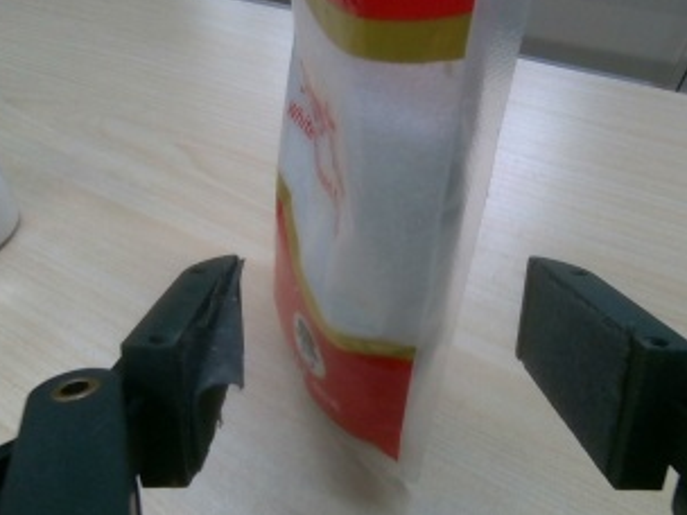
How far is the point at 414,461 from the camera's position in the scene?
0.160 m

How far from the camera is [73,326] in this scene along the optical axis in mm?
201

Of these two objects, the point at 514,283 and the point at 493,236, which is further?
the point at 493,236

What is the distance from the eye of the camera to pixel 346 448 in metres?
0.167

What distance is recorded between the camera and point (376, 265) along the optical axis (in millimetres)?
108

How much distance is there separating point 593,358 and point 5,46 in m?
0.552

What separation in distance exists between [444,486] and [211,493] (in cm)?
7.4

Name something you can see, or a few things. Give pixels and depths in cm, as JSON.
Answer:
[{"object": "pouch", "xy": [383, 211], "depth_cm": 9.8}]

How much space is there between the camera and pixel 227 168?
0.299 m

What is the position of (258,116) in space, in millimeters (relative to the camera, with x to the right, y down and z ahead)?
(-62, -103, 355)

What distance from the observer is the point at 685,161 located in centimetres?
33.6

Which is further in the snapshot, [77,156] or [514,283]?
[77,156]

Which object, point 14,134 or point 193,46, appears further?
point 193,46

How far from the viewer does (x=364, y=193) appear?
99 millimetres

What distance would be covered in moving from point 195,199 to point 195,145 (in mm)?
63

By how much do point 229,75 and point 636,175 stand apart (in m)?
0.317

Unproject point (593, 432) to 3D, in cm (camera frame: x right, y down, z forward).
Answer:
(4.0, 2.8, 7.9)

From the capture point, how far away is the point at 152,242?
24.4cm
